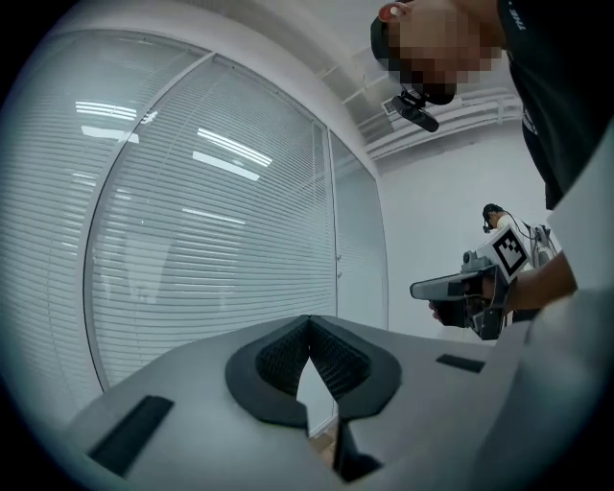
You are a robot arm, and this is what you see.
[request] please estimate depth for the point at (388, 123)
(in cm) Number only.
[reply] 158
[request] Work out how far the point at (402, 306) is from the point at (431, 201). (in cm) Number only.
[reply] 143
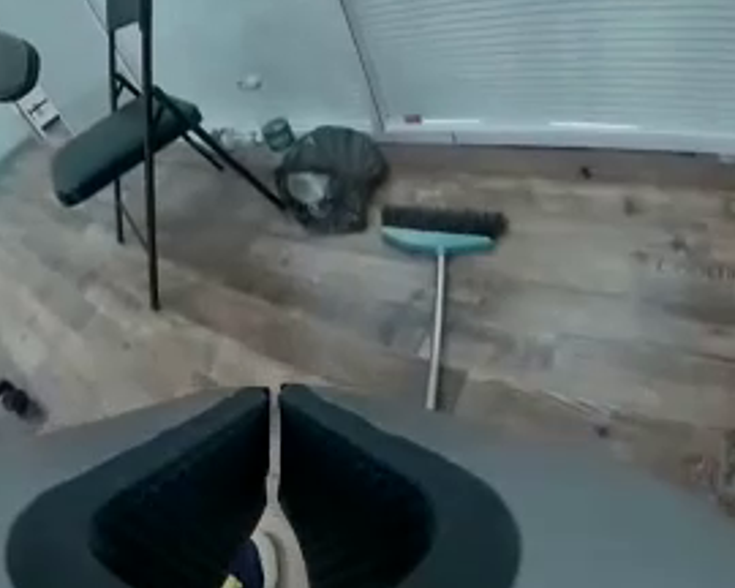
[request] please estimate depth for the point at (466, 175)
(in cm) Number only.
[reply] 104
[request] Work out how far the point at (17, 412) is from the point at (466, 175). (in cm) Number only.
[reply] 137
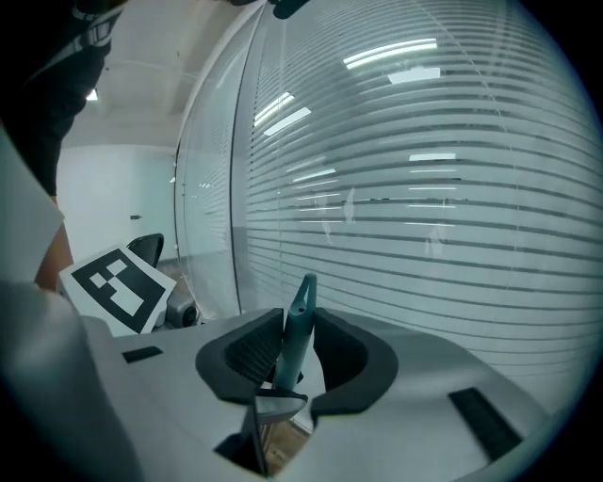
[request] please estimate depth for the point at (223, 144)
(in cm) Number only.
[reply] 41
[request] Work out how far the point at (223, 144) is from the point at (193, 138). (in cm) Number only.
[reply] 81
